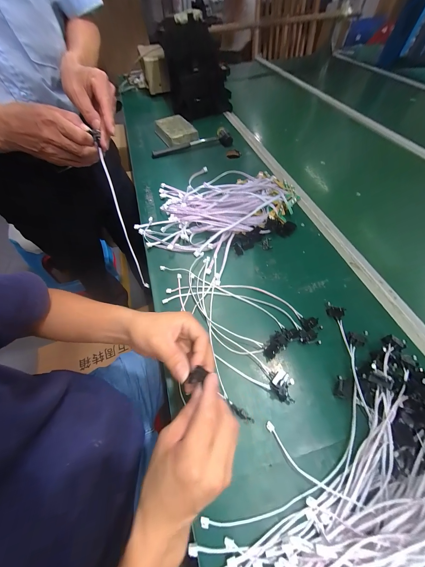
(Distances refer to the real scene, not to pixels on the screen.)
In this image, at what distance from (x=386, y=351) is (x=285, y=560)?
0.27 meters

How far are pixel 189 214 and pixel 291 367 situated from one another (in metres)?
0.37

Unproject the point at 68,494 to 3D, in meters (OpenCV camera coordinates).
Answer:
(-0.171, 0.246, 0.238)

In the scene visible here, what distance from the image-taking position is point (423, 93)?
1022 millimetres

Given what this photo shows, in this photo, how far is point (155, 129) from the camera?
734mm

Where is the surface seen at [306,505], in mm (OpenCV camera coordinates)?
(106, 254, 251)

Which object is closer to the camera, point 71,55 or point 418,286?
point 71,55

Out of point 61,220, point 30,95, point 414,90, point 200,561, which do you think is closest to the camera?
point 200,561

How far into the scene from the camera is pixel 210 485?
0.17 m

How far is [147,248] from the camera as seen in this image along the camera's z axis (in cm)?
45.5

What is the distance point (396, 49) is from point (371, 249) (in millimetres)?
1162

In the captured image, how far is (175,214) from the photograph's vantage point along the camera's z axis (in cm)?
49.4

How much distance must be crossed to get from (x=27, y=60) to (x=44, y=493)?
617mm

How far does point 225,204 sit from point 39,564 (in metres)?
0.56

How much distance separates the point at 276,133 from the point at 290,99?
182 millimetres

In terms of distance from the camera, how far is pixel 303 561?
220 millimetres

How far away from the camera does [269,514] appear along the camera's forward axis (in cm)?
24.9

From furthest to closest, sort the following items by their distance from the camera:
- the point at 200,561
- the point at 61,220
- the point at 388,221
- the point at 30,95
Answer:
the point at 388,221
the point at 61,220
the point at 30,95
the point at 200,561

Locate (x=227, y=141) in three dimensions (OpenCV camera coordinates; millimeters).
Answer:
(44, -489, 685)

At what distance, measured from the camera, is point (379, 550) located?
0.673 ft

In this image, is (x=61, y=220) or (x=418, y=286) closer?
(x=61, y=220)

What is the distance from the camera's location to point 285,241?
1.502ft

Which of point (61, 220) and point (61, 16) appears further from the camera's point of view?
point (61, 220)
